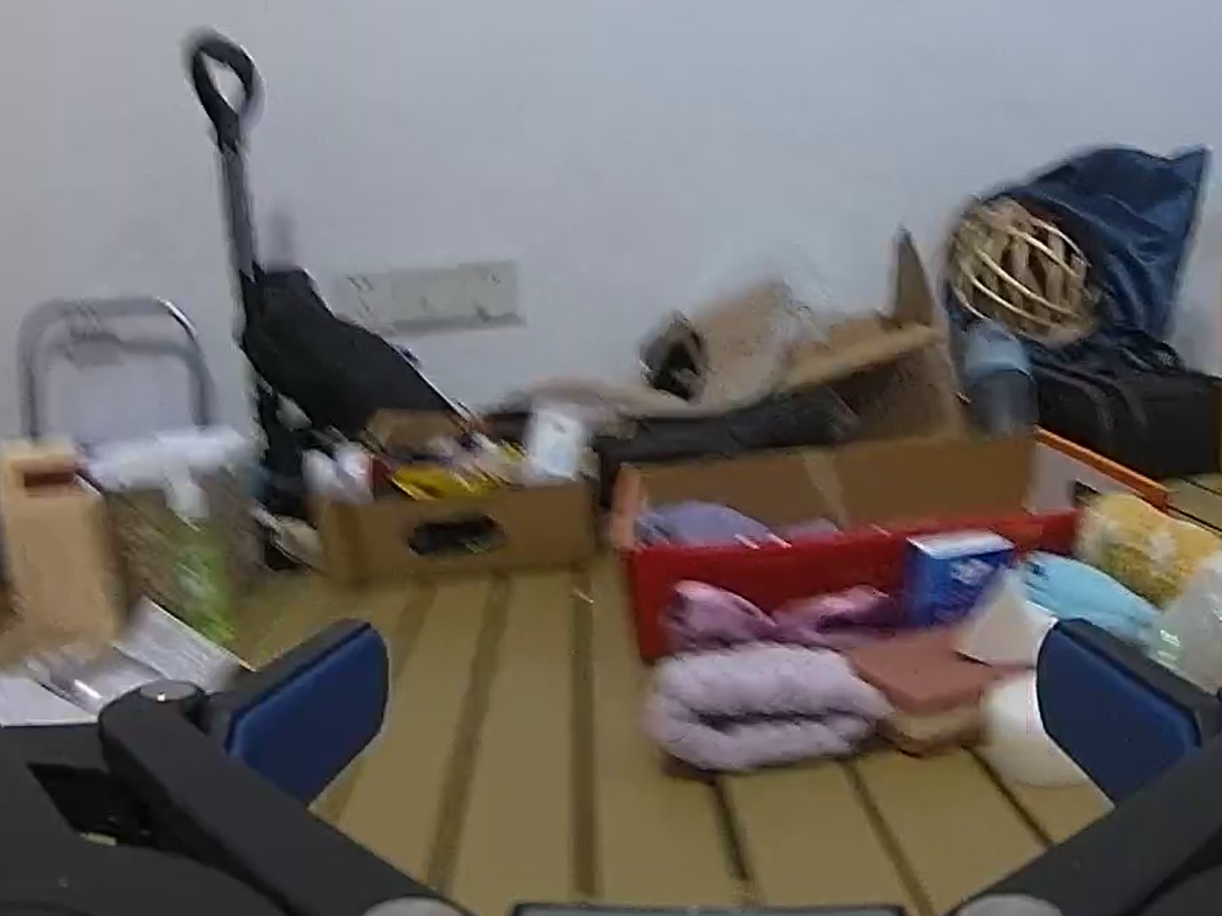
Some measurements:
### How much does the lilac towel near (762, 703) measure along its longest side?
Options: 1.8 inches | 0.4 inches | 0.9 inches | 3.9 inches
3.9 inches

